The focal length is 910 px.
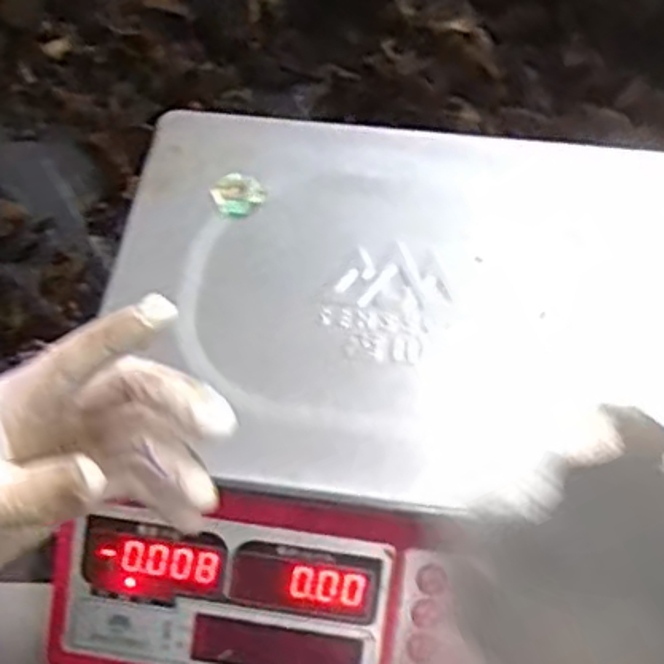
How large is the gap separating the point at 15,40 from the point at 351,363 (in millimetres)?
397

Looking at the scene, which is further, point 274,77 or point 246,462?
point 274,77

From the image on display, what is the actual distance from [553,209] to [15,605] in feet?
1.28

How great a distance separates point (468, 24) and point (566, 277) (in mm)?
255

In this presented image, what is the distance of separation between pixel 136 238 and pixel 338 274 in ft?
0.37

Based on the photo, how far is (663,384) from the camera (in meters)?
0.42

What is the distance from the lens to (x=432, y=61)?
0.64m

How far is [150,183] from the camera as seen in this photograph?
508 mm

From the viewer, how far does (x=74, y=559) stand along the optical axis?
450 millimetres

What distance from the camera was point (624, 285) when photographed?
0.45m

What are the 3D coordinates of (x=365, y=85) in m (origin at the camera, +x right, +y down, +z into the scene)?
(0.023, -0.172, 0.654)

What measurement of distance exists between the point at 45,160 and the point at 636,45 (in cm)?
41.6

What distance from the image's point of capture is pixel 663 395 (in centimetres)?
41.4

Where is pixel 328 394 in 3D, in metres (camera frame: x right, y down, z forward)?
(-0.002, 0.031, 0.444)

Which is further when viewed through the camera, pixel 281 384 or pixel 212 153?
pixel 212 153

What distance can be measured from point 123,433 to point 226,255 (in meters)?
0.16

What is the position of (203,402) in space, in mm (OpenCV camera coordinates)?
(-48, 26, 340)

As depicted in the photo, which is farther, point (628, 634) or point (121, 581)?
point (121, 581)

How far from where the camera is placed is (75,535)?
0.45 metres

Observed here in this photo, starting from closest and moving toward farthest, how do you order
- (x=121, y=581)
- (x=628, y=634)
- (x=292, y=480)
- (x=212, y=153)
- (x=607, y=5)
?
1. (x=628, y=634)
2. (x=292, y=480)
3. (x=121, y=581)
4. (x=212, y=153)
5. (x=607, y=5)

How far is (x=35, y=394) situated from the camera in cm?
32.6

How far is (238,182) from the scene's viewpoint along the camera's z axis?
1.651ft

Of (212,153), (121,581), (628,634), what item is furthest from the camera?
(212,153)
